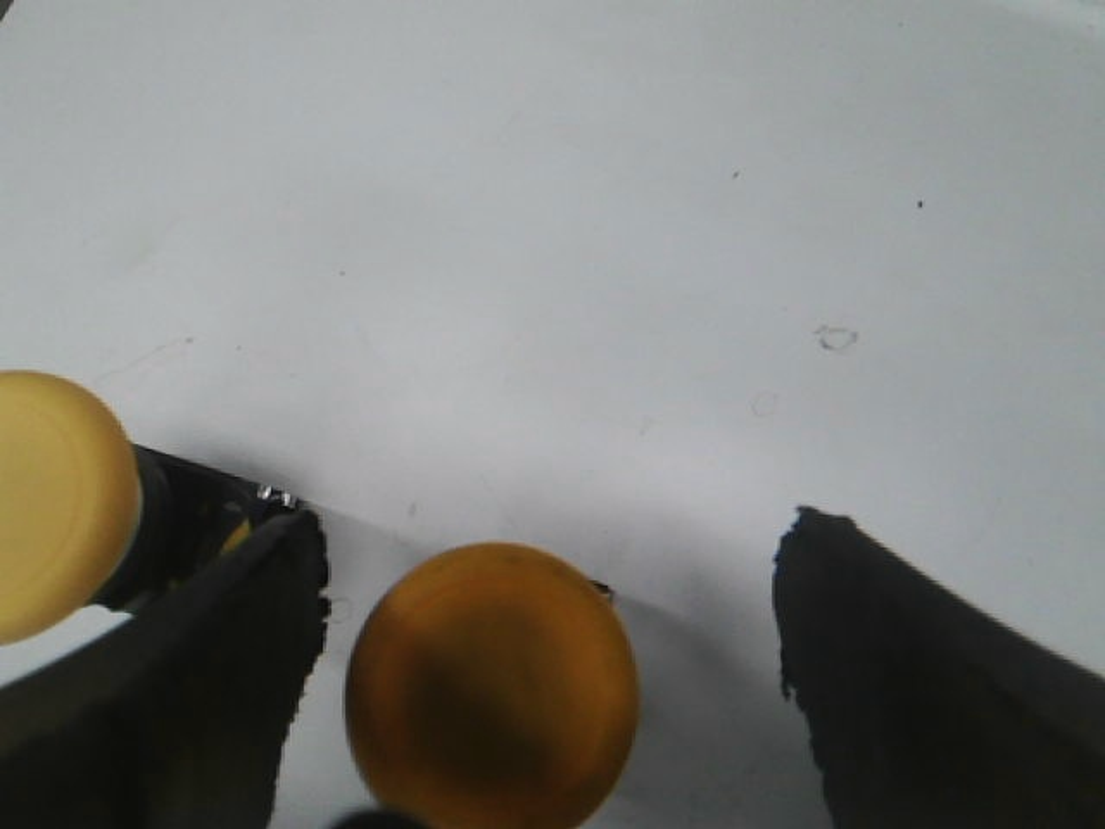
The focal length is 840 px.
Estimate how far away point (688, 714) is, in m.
0.179
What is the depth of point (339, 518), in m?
0.192
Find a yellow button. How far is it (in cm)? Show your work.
Pixel: (71, 496)
Endpoints: (70, 382), (70, 612)
Span in pixels = 612 - 382 = 230 px
Actual span ~ 3.2 cm
Distance = focal length * actual span / span in pixels = 840 * 3.2 / 230 = 11.7 cm
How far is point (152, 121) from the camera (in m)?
0.222
